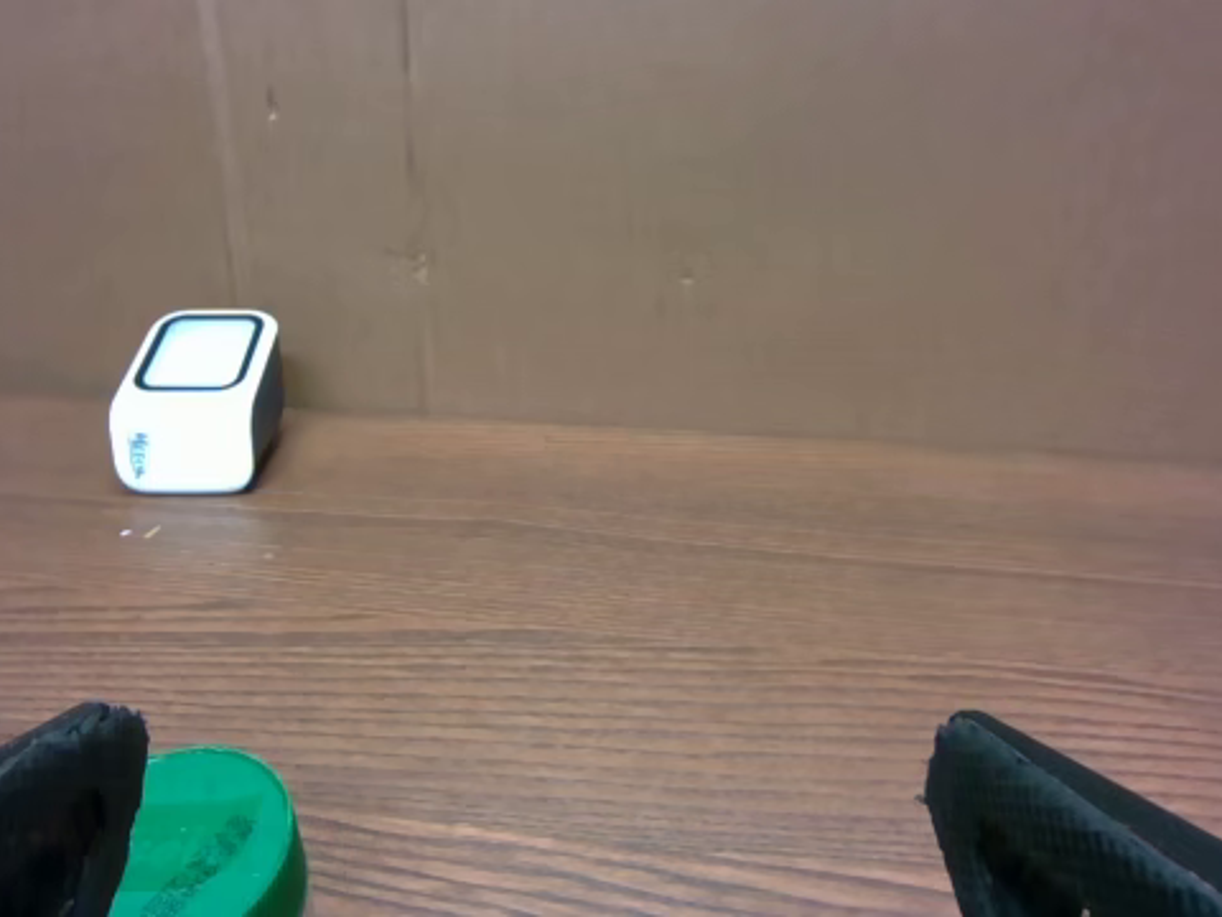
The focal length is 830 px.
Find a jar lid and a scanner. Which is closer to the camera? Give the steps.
Jar lid: at (204, 829), depth ≈ 20.7 cm
Scanner: at (197, 403), depth ≈ 51.5 cm
Comparison: 20.7 < 51.5
Answer: jar lid
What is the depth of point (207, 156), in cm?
59.0
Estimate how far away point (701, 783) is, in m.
0.325
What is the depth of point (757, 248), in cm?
56.3
